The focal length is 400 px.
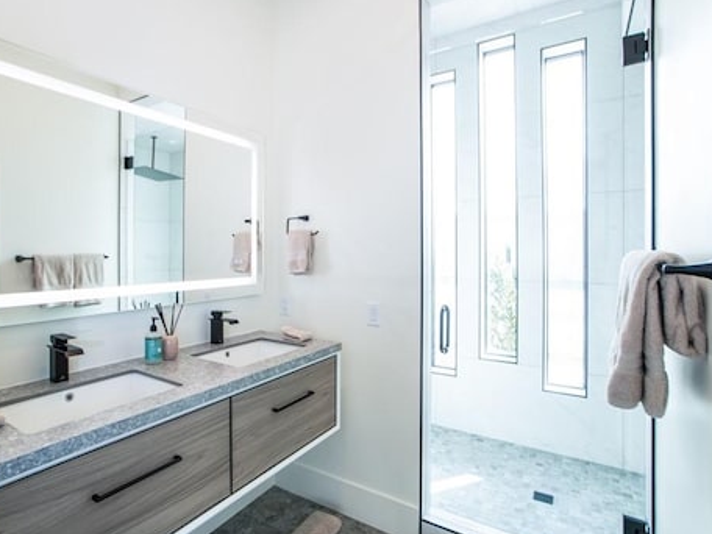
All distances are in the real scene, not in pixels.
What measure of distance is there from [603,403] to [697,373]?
2.03 m

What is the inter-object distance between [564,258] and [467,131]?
1143mm

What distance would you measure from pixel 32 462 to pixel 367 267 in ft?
5.21

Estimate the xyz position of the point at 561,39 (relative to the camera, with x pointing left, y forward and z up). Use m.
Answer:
(-1.33, 2.89, 1.51)

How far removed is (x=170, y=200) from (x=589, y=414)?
9.42 feet

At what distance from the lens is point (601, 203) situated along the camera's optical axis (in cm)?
280

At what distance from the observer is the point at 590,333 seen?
2.82m

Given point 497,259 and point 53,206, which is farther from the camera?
point 497,259

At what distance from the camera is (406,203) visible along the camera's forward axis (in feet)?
6.62

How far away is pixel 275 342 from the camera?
7.10 ft

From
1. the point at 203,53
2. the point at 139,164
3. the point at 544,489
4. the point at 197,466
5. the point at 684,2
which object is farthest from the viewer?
the point at 544,489

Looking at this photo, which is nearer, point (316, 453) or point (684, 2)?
point (684, 2)

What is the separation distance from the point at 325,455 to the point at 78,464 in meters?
1.52

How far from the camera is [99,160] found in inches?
58.5

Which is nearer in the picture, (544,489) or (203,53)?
(203,53)

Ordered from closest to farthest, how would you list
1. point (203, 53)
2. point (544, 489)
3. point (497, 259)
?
point (203, 53)
point (544, 489)
point (497, 259)

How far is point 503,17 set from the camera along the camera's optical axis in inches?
118

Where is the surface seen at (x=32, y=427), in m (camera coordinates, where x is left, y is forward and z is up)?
(1.03, 1.12, -0.51)

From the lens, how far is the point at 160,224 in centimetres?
175

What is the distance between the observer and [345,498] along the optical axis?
7.02 feet

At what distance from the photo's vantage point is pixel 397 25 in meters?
2.04

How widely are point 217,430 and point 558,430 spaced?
96.5 inches

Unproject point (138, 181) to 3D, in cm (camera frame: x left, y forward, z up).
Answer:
(97, 165, 37)
